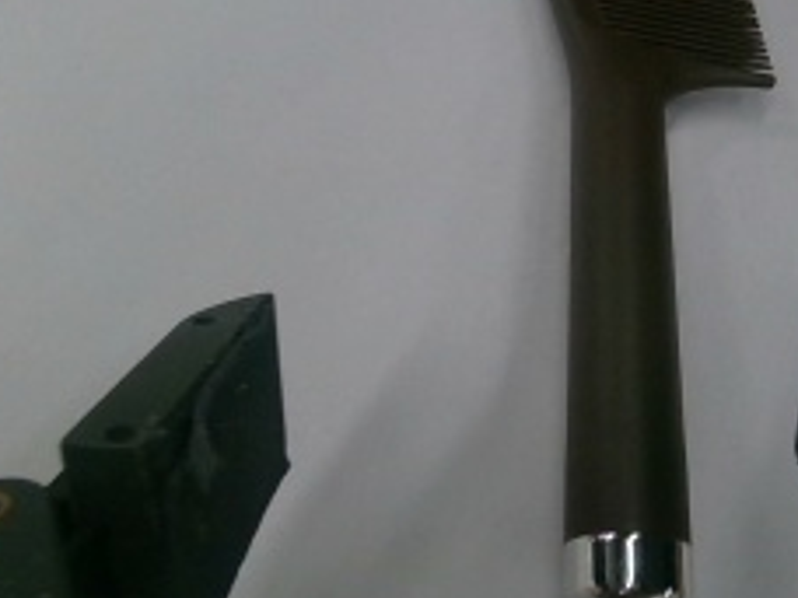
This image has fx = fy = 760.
Query: I'm curious how wide the handle is.
A. 1.2 inches B. 2.0 inches C. 0.7 inches D. 3.4 inches
Result: C.
Query: What is the depth value of the handle?
A. 2.7 inches B. 4.6 inches
Result: B.
